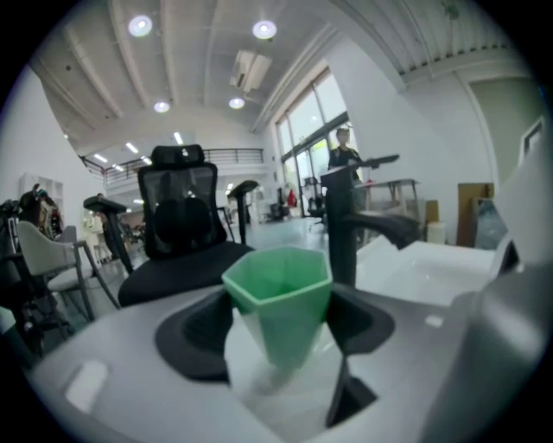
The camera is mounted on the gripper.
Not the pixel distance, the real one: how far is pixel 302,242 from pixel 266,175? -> 4.57 m
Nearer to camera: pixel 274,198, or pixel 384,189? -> Pixel 384,189
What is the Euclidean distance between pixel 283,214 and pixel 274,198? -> 0.93 m
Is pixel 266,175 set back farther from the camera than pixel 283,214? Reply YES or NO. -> YES
